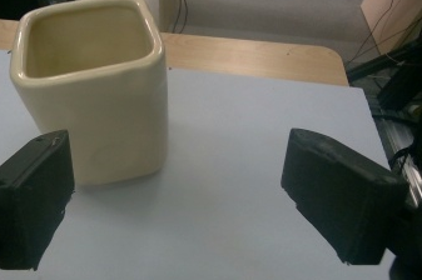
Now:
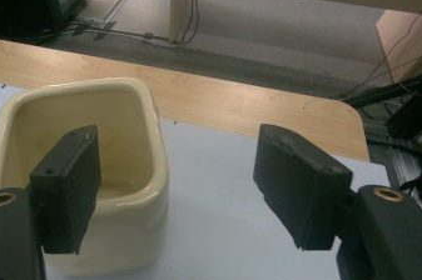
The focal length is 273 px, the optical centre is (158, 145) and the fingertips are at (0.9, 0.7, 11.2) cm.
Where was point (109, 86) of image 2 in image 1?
[112, 2]
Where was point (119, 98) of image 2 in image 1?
[122, 14]
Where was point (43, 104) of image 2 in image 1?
[55, 21]
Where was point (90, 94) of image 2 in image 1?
[96, 11]
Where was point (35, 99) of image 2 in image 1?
[49, 15]
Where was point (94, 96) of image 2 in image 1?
[100, 14]
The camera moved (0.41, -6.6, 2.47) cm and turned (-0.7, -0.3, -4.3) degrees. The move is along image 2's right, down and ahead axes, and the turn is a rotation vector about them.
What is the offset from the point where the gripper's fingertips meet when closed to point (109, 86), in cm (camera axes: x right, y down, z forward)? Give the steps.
In image 1: (112, 2)
Lens distortion: small
With the camera's turn undone = (112, 2) rotated by (0.7, 0.3, 4.3) degrees = (124, -5)
Disparity in y = -5 - 86 = -91 px
Pixels from centre = -5 - 145 = -150 px
Depth = (focal length × move down - pixels from centre × move ahead) / disparity = (273 × (-6.6) - (-150) × 2.47) / (-91) = (-1801.8 - (-370.5)) / (-91) = -1431.3 / (-91) = 15.7 cm
Right of the camera = (x - centre x) × depth / focal length = (109 - 158) × 15.7 / 273 = -2.8 cm
Down from the camera = (y - centre y) × depth / focal length = (86 - 145) × 15.7 / 273 = -3.4 cm
From the fingertips = (right, down, depth) - fingertips = (-2.8, -3.4, 15.7) - (0.9, 0.7, 11.2) = (-3.7, -4.1, 4.5) cm
Is that point where the fingertips would close? no
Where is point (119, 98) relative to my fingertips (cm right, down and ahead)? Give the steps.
In image 1: (122, 14)
Lens distortion: small
With the camera's turn undone = (122, 14) rotated by (0.7, 0.3, 4.3) degrees = (133, 8)
Disparity in y = 8 - 98 = -90 px
Pixels from centre = 8 - 145 = -137 px
Depth = (focal length × move down - pixels from centre × move ahead) / disparity = (273 × (-6.6) - (-137) × 2.47) / (-90) = (-1801.8 - (-338.39)) / (-90) = -1463.41 / (-90) = 16.3 cm
Right of the camera = (x - centre x) × depth / focal length = (119 - 158) × 16.3 / 273 = -2.3 cm
Down from the camera = (y - centre y) × depth / focal length = (98 - 145) × 16.3 / 273 = -2.8 cm
From the fingertips = (right, down, depth) - fingertips = (-2.3, -2.8, 16.3) - (0.9, 0.7, 11.2) = (-3.2, -3.5, 5.1) cm
Is that point where the fingertips would close? no
